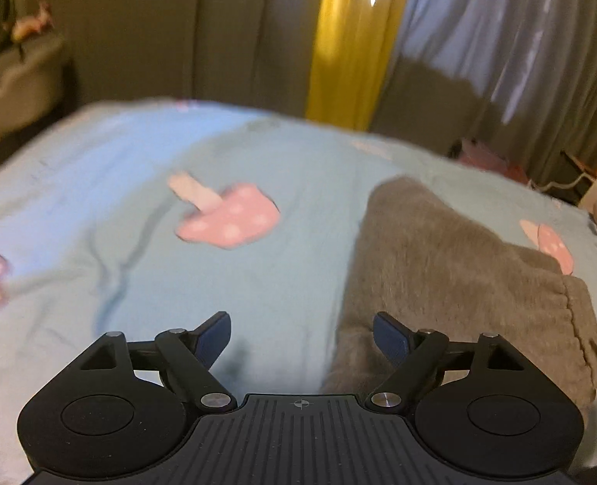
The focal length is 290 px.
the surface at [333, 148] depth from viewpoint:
424 mm
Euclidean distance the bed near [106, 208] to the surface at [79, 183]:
79 mm
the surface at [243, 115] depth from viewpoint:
494 mm
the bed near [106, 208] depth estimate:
281 mm
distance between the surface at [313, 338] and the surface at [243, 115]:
427 mm
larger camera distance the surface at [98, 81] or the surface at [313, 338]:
the surface at [98, 81]
